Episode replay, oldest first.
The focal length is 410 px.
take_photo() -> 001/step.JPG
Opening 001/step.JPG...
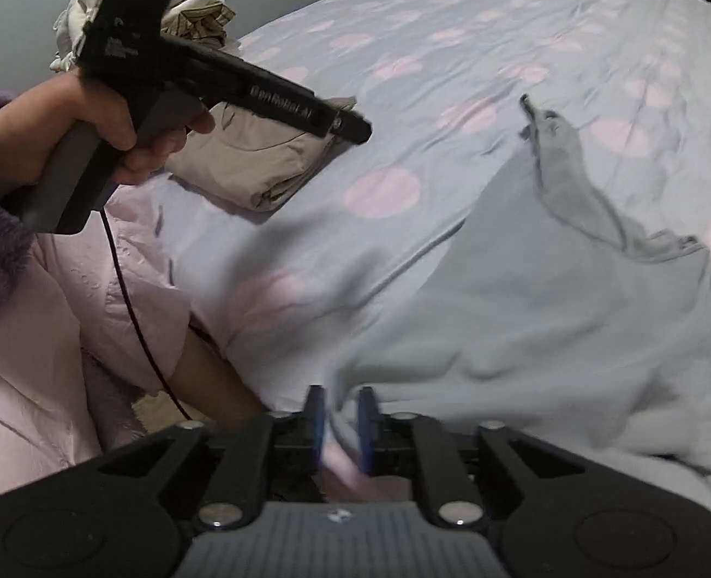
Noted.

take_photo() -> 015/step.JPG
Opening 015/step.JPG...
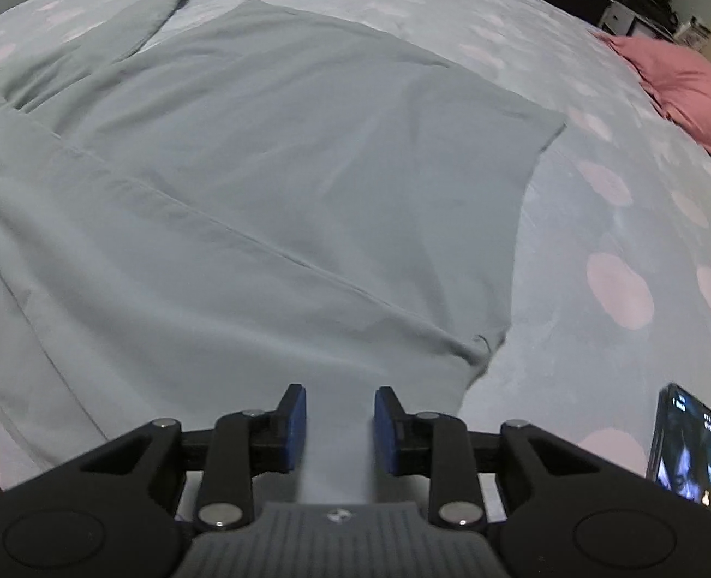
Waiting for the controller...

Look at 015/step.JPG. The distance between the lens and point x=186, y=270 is 8 in.
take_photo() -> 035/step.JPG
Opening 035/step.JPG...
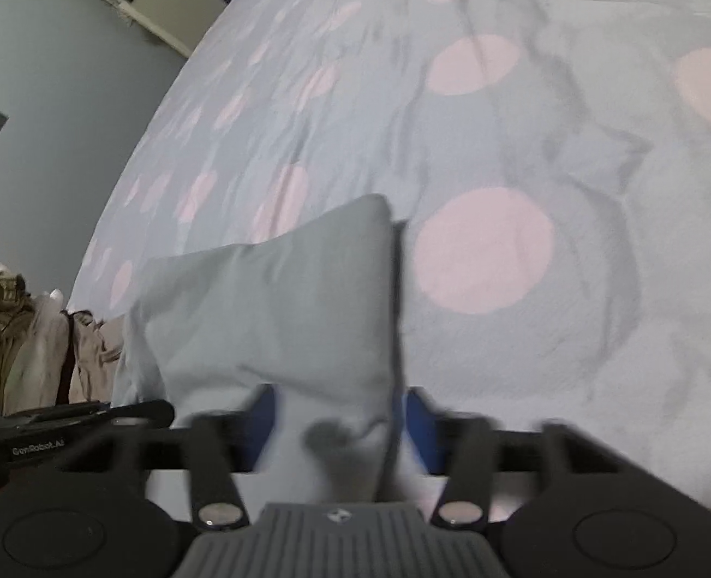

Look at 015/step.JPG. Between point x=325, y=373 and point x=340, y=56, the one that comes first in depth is point x=325, y=373.
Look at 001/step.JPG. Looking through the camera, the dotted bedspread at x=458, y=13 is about 26 in away.
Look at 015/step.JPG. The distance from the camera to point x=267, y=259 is 8 in.
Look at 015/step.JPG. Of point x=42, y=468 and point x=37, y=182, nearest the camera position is point x=42, y=468.
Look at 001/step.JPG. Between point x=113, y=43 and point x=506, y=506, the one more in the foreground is point x=506, y=506.
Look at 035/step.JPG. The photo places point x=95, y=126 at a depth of 57 in.
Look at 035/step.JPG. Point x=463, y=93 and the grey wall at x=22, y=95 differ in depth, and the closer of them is point x=463, y=93.
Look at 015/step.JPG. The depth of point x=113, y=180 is 9 in.
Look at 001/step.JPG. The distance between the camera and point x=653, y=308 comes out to 10 in.
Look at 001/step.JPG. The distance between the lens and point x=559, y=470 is 3 in.
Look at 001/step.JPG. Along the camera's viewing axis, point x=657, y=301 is 10 in out.
